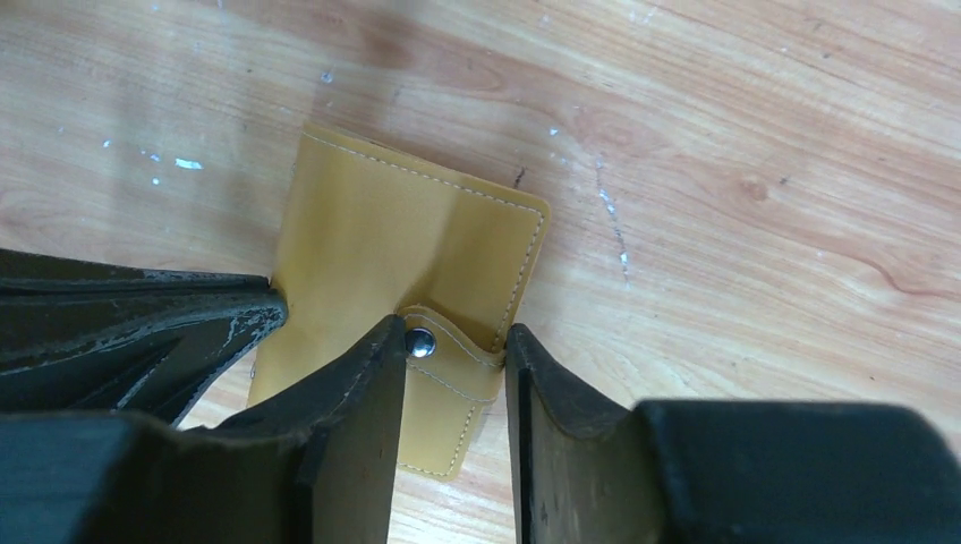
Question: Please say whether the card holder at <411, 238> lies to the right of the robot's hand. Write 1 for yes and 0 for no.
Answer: 0

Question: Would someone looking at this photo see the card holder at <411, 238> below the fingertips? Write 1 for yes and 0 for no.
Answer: 0.

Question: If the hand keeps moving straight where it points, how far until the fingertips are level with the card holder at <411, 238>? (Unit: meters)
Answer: 0.014 metres.

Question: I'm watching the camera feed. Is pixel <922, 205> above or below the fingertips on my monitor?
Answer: Above.

